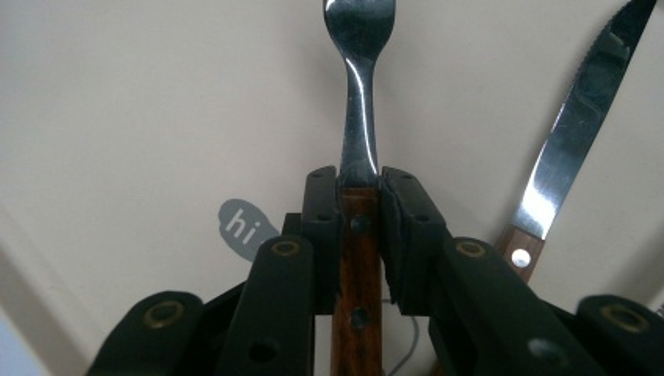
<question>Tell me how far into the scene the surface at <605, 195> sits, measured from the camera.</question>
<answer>Roughly 4.8 in.</answer>
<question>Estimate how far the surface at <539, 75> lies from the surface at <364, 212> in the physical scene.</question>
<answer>roughly 3.7 in</answer>
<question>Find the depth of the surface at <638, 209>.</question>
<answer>Looks like 4.7 in.</answer>
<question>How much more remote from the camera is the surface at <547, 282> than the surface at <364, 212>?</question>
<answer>It's 1.0 in deeper.</answer>
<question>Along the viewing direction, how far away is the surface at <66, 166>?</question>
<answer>5.8 in from the camera.</answer>
